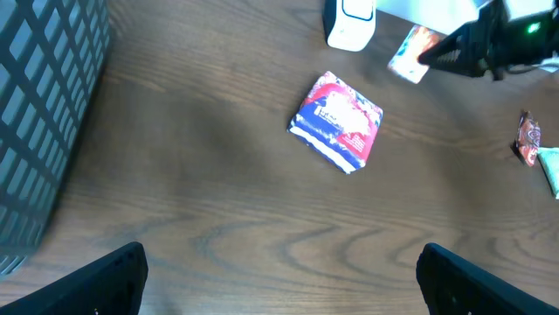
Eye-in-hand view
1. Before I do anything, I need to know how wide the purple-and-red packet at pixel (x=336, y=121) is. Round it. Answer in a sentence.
Measured across, the purple-and-red packet at pixel (x=336, y=121) comes to 14 cm.
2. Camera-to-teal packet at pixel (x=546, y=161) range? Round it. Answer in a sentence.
In this image, the depth of the teal packet at pixel (x=546, y=161) is roughly 72 cm.
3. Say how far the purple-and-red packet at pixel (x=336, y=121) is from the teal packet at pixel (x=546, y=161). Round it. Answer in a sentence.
The Euclidean distance from the purple-and-red packet at pixel (x=336, y=121) to the teal packet at pixel (x=546, y=161) measures 64 cm.
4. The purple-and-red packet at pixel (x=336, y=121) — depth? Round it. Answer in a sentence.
The camera is separated from the purple-and-red packet at pixel (x=336, y=121) by 46 cm.
